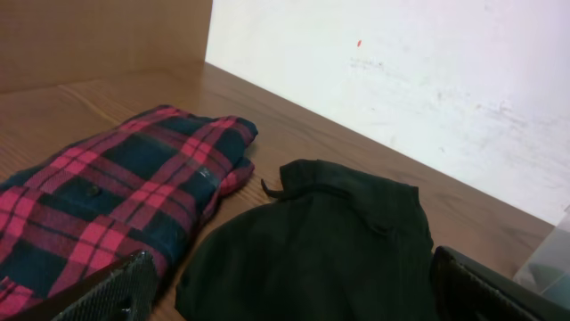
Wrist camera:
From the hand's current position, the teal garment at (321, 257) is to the right.
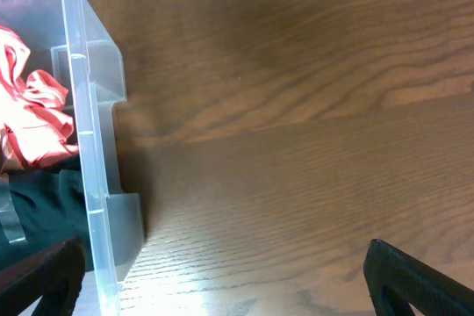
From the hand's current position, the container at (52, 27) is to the left.
